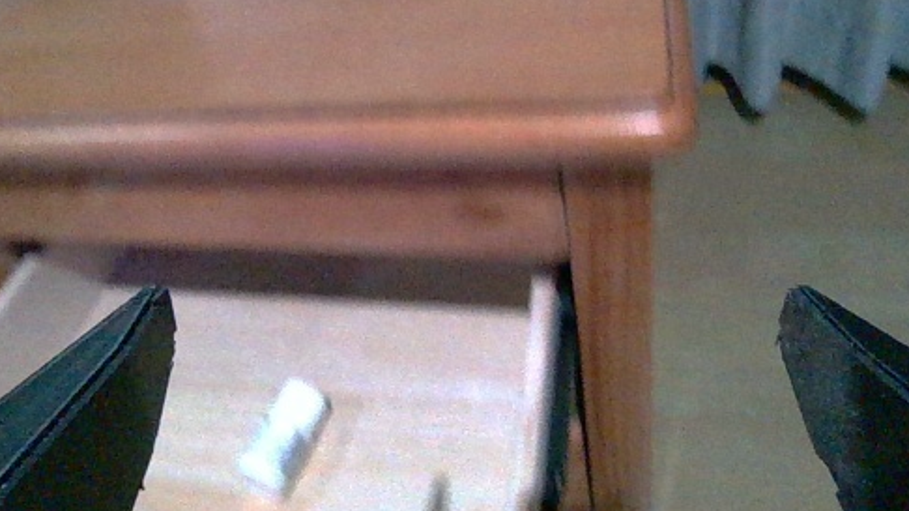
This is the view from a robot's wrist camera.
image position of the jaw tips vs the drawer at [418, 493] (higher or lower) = higher
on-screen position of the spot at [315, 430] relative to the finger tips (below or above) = below
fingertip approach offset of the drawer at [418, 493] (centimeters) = 17
